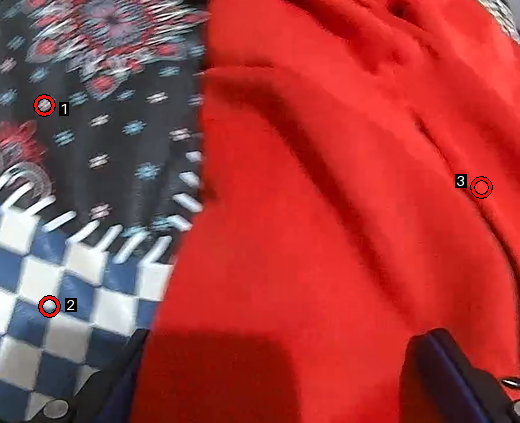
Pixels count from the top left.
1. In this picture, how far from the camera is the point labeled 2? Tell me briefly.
That's 0.104 m.
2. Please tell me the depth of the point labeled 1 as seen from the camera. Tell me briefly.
I'd estimate 0.136 m.
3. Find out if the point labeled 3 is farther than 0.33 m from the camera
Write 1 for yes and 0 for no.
0
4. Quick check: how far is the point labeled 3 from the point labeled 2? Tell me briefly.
Straight line: 0.177 m.
